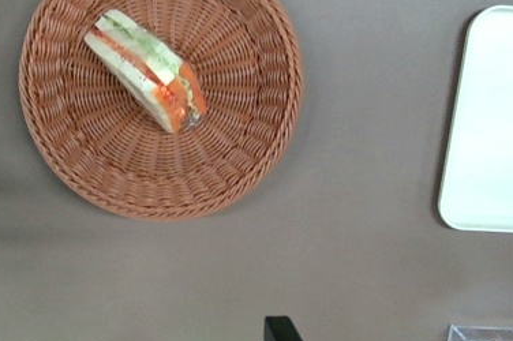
**gripper needs to line up with the basket at pixel (250,141) — move left or right?**
right

**Judging by the photo, is the sandwich more to the left or more to the right than the basket at pixel (250,141)?**
left

**Down or up in the picture: which way must the sandwich go to end up at the basket at pixel (250,141)?**
down

**In the direction the gripper is pointing, would moving 10 in take the fingertips beyond the sandwich?**
nope

